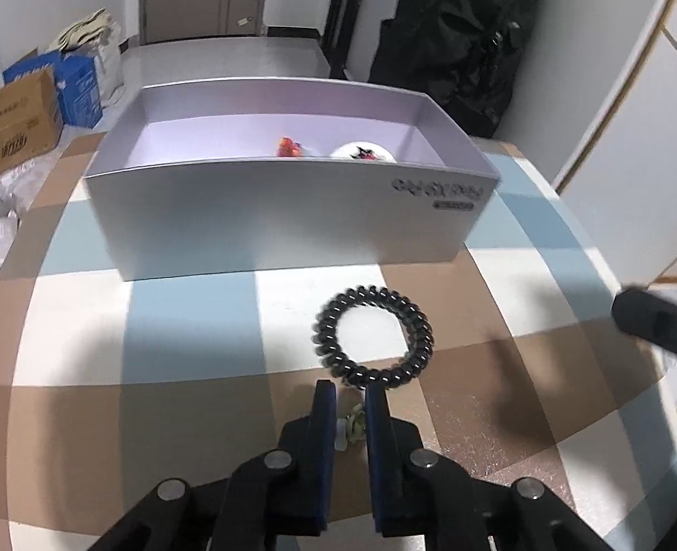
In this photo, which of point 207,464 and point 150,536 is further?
point 207,464

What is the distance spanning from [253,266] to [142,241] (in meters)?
0.055

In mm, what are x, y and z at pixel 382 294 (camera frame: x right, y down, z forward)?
(21, 9, 162)

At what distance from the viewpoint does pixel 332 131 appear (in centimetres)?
21.3

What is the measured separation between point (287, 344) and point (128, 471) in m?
0.086

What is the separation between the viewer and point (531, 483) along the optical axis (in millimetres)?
60

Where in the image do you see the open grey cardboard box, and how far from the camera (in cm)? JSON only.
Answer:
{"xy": [287, 213], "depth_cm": 14.1}

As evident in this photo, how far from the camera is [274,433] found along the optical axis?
0.388ft

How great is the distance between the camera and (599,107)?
11.51 inches

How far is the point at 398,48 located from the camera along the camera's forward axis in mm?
456

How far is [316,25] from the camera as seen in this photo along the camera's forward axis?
1.900m

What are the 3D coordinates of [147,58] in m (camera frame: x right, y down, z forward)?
(-1.104, -1.287, 1.476)

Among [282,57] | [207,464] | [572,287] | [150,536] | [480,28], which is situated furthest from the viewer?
[282,57]

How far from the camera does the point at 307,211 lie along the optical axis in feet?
0.467

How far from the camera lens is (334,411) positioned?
99 millimetres

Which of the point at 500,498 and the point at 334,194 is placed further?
the point at 334,194

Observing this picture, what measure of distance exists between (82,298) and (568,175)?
52.7 cm

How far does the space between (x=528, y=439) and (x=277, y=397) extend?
0.384ft
